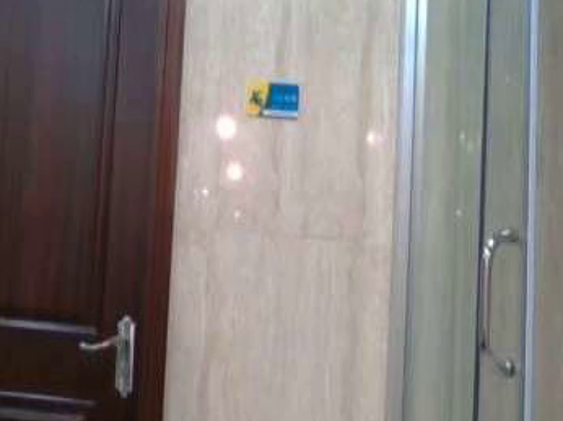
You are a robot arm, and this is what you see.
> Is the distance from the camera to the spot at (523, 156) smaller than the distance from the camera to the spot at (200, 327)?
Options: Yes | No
Yes
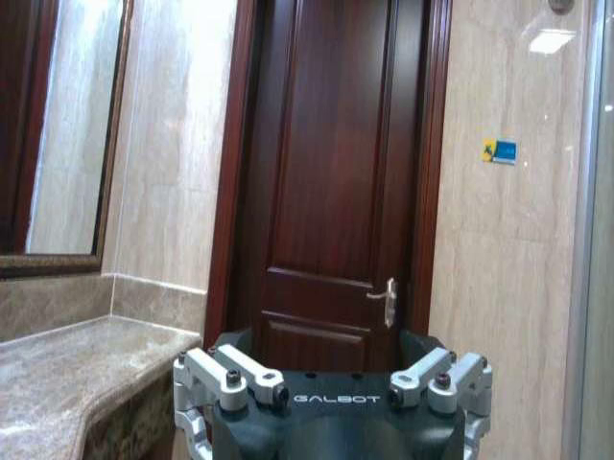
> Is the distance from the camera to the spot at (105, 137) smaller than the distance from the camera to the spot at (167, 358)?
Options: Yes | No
No
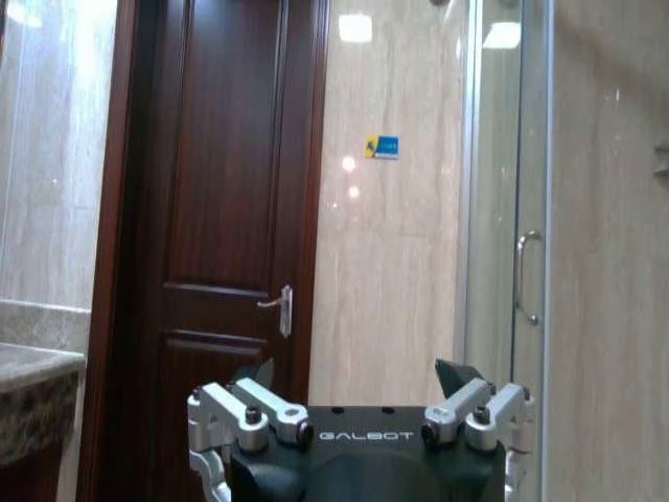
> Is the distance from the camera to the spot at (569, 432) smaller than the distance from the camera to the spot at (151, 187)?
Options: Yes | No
Yes
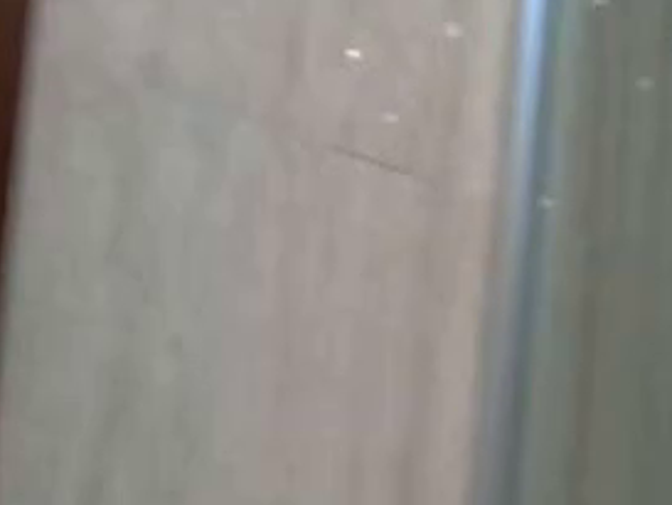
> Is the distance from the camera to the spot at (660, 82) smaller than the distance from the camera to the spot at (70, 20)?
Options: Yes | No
No
